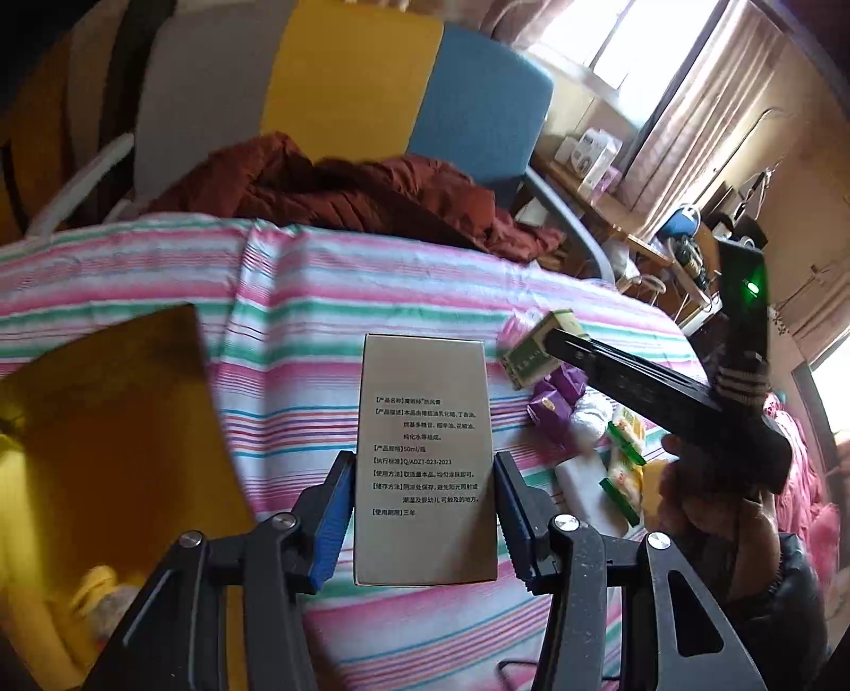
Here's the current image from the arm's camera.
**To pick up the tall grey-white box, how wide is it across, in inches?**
1.9

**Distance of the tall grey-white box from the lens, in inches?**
4.2

